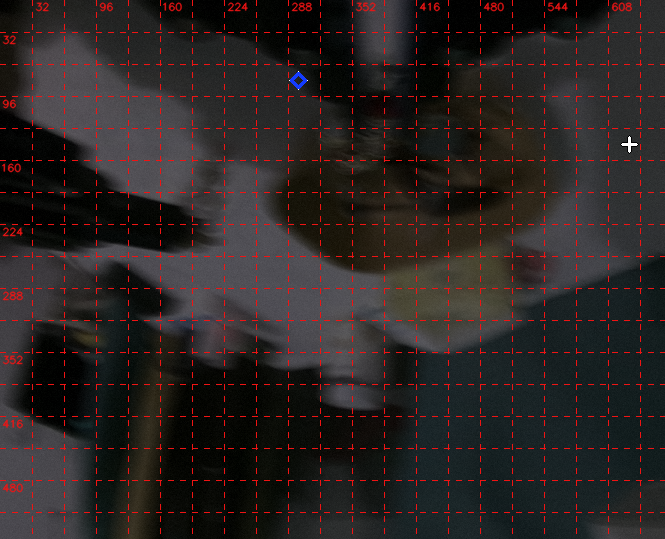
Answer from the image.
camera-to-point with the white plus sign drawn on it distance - 0.190 m
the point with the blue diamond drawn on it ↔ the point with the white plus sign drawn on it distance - 0.242 m
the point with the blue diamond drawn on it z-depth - 0.208 m
